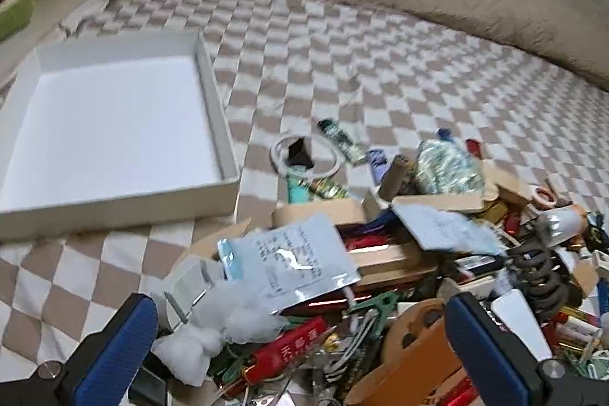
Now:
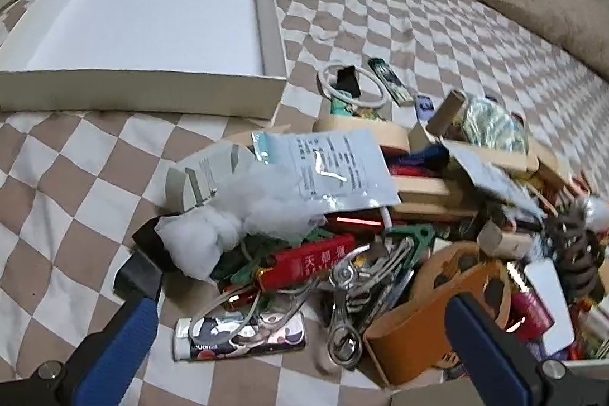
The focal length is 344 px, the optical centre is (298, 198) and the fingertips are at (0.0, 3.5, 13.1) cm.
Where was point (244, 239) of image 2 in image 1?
[226, 345]
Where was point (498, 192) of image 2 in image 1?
[451, 248]
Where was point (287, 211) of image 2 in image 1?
[257, 320]
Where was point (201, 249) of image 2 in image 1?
[192, 361]
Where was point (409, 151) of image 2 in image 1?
[364, 221]
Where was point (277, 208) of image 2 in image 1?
[248, 318]
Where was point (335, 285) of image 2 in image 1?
[312, 366]
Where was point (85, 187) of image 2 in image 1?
[82, 312]
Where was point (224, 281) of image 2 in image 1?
[218, 376]
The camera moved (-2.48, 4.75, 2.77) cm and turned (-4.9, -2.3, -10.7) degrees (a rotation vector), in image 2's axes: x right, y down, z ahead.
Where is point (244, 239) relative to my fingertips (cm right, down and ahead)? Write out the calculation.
Same point in image 1: (226, 345)
Lens distortion: too large to triangulate
Estimated depth ≈ 21.4 cm
Right of the camera = (x - centre x) * depth / focal length = (244 - 298) * 21.4 / 344 = -3.4 cm
Down from the camera = (y - centre y) * depth / focal length = (239 - 198) * 21.4 / 344 = 2.6 cm
From the fingertips = (right, down, depth) - fingertips = (-3.4, 2.6, 21.4) - (0.0, 3.5, 13.1) = (-3.4, -0.9, 8.3) cm
Would the fingertips close on that exact spot? no
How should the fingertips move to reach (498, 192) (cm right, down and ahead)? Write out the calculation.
Same point in image 1: (451, 248)
Lens distortion: too large to triangulate
Estimated depth ≈ 23.5 cm
Right of the camera ≈ 15.5 cm
Down from the camera ≈ -0.4 cm
From the fingertips = (right, down, depth) - fingertips = (15.5, -0.4, 23.5) - (0.0, 3.5, 13.1) = (15.5, -3.9, 10.4) cm
Would the fingertips close on that exact spot? no
